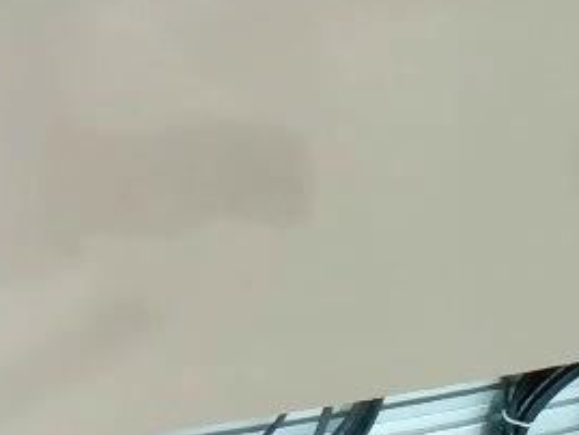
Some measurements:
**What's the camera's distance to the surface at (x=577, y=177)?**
About 0.317 m

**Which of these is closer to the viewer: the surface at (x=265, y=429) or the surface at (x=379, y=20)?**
The surface at (x=379, y=20)

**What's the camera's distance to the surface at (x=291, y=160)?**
About 0.295 m

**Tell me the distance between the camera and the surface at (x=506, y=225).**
About 0.322 m

